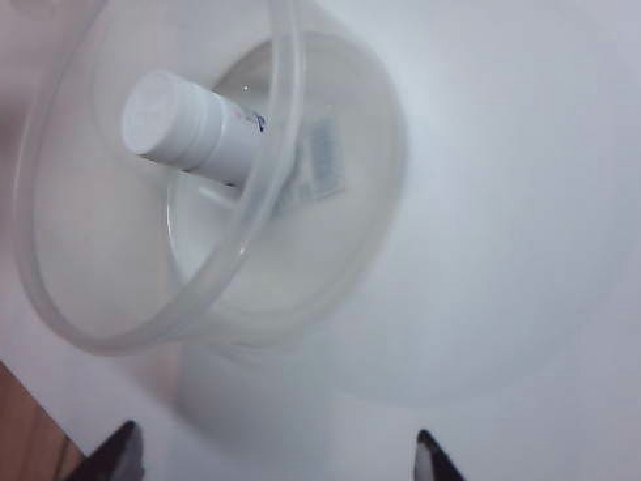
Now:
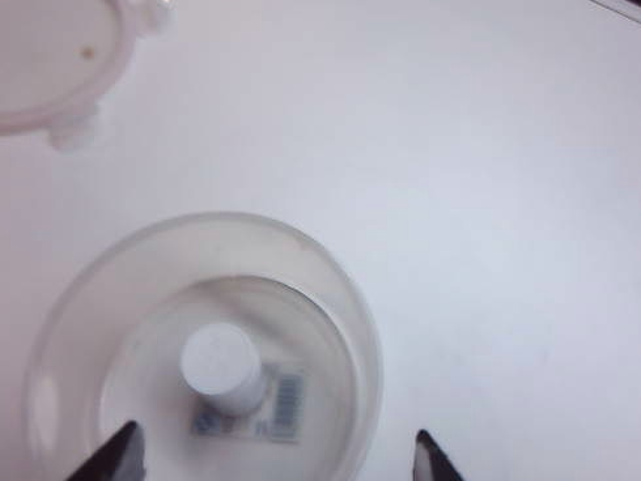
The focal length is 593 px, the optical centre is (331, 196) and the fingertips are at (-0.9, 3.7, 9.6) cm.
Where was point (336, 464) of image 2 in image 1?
[391, 193]
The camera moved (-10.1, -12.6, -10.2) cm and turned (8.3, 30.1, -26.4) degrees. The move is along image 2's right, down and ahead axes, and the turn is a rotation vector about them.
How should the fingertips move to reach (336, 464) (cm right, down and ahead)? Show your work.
Match in image 1: (391, 193)
Lens distortion: small
With the camera's turn undone = (391, 193) rotated by (-8.3, -30.1, 26.4) degrees = (46, 235)
Shift in x = 46 - 336 = -290 px
Pixels from centre = 46 - 331 = -285 px
Depth = (focal length * move right - pixels from centre * move ahead) / shift = (593 * (-10.1) - (-285) * (-10.2)) / (-290) = (-5989.3 - 2907) / (-290) = -8896.3 / (-290) = 30.7 cm
Right of the camera = (x - centre x) * depth / focal length = (336 - 331) * 30.7 / 593 = 0.3 cm
Down from the camera = (y - centre y) * depth / focal length = (464 - 196) * 30.7 / 593 = 13.9 cm
Offset = (right, down, depth) - fingertips = (0.3, 13.9, 30.7) - (-0.9, 3.7, 9.6) = (1.2, 10.2, 21.1) cm
Is that point where the fingertips would close? no
